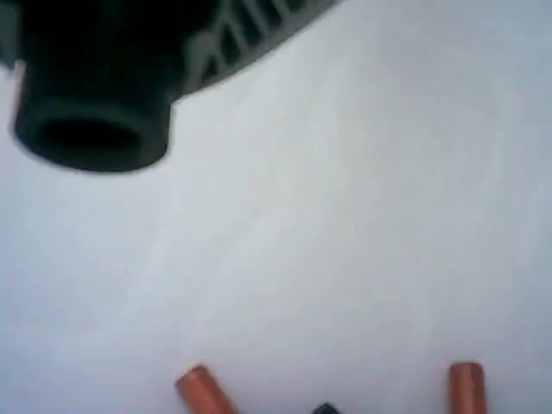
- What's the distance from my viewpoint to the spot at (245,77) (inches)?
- Approx. 8.6 in.
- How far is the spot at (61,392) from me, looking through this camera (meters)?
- Approx. 0.260 m.
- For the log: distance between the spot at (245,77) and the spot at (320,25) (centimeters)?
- Approx. 4.9 cm.
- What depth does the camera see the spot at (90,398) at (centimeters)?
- Approx. 26.0 cm.
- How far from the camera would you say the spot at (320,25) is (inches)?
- Approx. 8.4 in.
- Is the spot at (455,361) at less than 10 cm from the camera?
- Nope.
